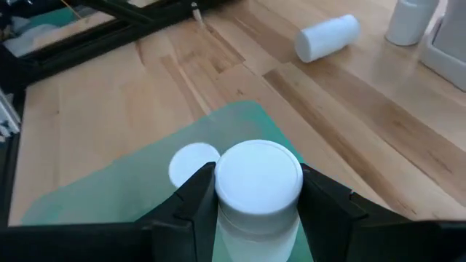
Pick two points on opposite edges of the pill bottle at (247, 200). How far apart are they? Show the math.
True size ≈ 2.9 cm
Edge pixels: (219, 200), (297, 200)
Size in pixels = 297 - 219 = 78 px
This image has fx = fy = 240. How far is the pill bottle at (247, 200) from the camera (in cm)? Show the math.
Distance = focal length * true size / size in pixels = 240 * 2.9 / 78 = 8.9 cm
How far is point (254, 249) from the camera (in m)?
0.101
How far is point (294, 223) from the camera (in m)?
0.097
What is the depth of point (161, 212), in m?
0.063
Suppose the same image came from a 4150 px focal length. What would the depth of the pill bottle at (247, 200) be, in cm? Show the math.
Distance = focal length * true size / size in pixels = 4150 * 2.9 / 78 = 154.3 cm
